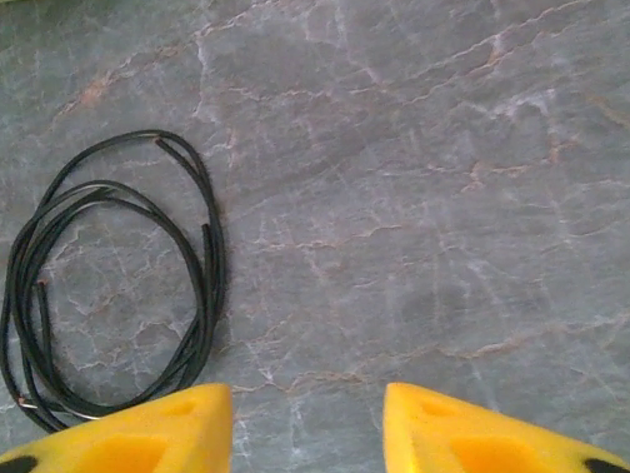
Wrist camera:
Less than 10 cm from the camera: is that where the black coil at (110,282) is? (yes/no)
No.
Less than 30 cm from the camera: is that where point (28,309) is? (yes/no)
Yes.
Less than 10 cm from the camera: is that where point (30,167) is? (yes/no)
No.
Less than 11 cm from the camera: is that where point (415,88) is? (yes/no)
No.
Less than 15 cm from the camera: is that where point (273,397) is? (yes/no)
No.
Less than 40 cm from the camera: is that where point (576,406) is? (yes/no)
Yes.
